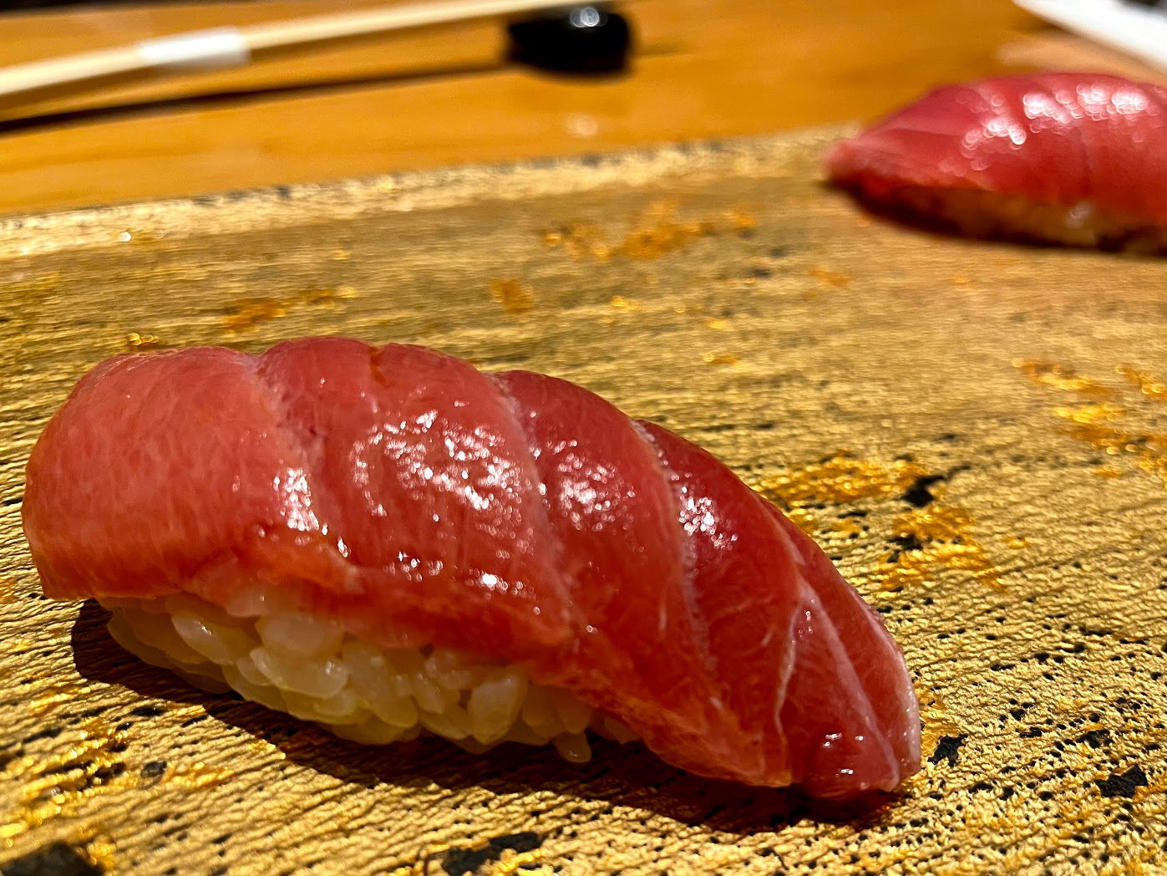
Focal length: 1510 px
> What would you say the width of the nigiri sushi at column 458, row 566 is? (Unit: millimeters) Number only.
29
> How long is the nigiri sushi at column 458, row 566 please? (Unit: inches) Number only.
2.7
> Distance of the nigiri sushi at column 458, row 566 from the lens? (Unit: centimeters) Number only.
11.2
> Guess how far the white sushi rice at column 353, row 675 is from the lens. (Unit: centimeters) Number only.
11.6
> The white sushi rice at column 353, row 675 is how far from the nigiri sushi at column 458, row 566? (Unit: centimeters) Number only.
1.3
